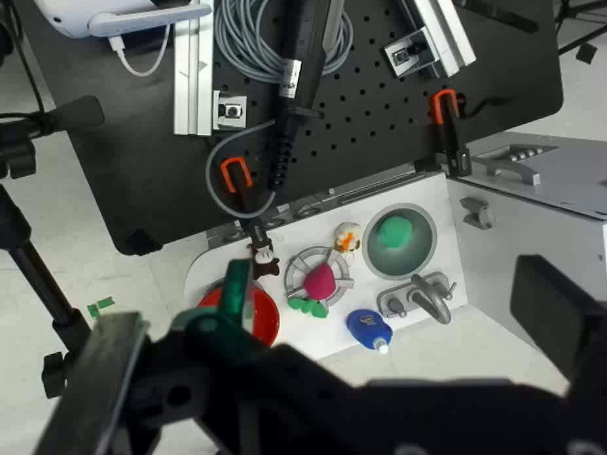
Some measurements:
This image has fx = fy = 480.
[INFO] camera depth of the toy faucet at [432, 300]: 0.983 m
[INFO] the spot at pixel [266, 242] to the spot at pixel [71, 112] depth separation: 0.389 m
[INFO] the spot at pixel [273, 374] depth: 0.089 m
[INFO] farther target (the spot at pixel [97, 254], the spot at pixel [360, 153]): the spot at pixel [97, 254]
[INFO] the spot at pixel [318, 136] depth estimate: 0.574 m
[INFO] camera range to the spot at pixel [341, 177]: 0.600 m
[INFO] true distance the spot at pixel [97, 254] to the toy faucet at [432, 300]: 0.891 m
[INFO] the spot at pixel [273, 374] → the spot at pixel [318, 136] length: 0.505 m
